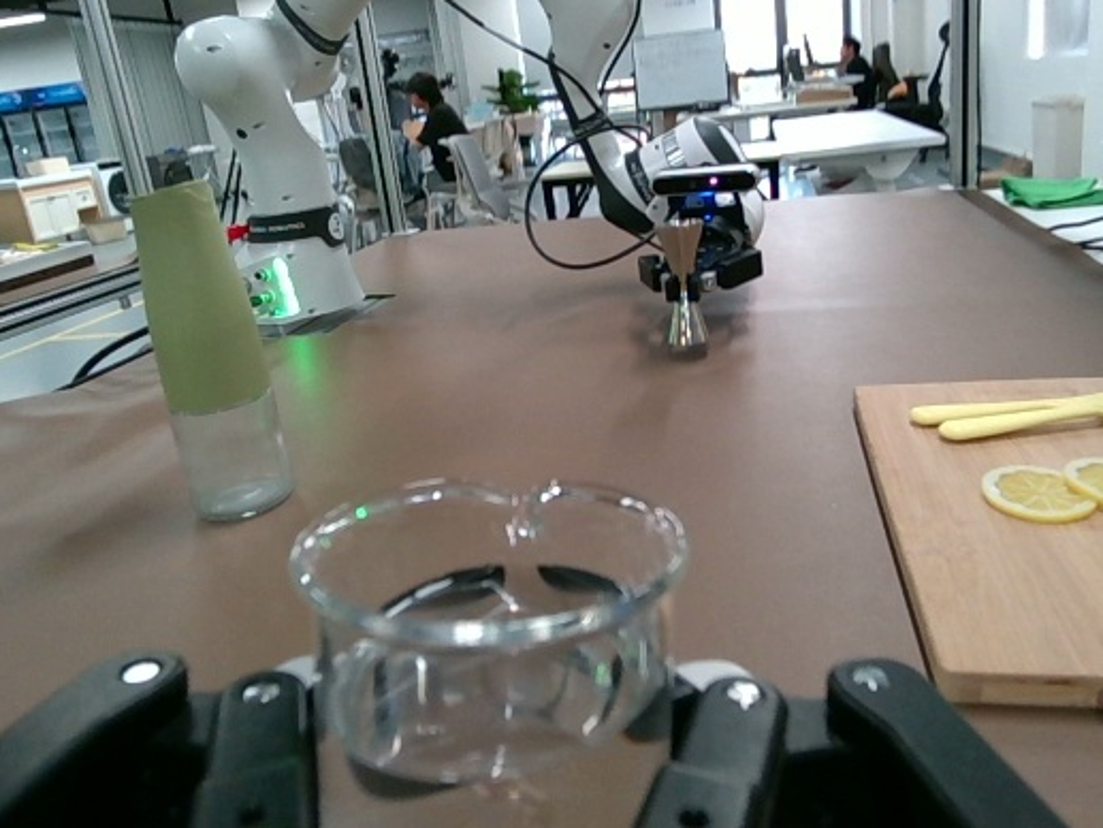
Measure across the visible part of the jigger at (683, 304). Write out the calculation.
True size ≈ 12.9 cm
Opposite edges: (678, 218), (686, 352)
Size in pixels = √((686 - 678)² + (352 - 218)²) = 134 px
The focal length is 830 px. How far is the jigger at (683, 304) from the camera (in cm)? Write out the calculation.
Depth = focal length · true size / size in pixels = 830 · 12.9 / 134 = 79.9 cm
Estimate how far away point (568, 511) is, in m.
0.195
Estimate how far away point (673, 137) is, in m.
0.905
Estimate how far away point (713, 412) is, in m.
0.670
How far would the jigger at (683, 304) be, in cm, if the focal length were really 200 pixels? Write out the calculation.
Depth = focal length · true size / size in pixels = 200 · 12.9 / 134 = 19.3 cm
